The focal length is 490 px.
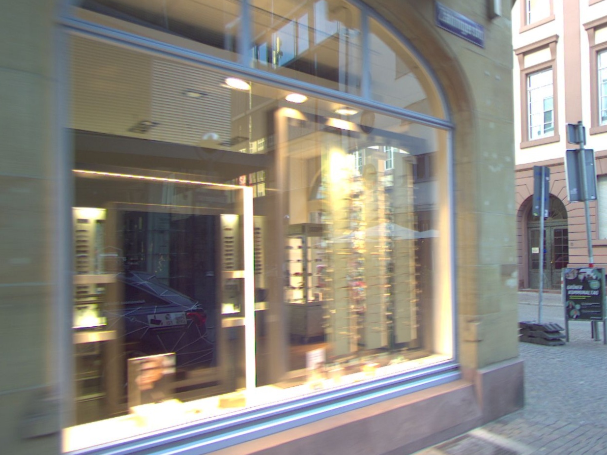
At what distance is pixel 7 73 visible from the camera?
223 cm

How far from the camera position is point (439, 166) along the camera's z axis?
4543mm

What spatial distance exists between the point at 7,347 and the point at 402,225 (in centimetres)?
592

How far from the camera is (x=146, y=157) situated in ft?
27.7

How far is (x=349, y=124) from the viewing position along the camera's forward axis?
13.0 feet

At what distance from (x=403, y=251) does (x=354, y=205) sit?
87 cm

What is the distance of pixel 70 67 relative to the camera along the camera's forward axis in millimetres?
2582

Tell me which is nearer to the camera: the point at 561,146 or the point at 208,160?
the point at 208,160

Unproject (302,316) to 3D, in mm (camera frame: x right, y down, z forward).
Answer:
(-5, 1487, 8454)

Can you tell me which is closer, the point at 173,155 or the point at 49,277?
the point at 49,277

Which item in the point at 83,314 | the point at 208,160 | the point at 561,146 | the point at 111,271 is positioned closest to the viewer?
the point at 83,314

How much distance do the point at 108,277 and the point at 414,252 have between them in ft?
8.56

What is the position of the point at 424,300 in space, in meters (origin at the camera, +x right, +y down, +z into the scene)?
(1.15, 0.67, 4.53)

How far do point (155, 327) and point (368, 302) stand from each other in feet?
17.3

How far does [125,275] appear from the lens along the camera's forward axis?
338 centimetres

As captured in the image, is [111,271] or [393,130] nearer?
[111,271]

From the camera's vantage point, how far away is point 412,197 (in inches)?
168

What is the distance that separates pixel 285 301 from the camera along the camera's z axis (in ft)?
11.6

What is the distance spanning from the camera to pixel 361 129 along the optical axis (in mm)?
4002

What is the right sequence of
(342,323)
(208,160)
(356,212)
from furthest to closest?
(208,160) > (342,323) > (356,212)

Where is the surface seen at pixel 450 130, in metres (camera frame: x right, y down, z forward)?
(1.32, -0.84, 4.28)

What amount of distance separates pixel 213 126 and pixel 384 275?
3443 mm

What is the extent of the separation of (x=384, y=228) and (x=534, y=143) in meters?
16.2
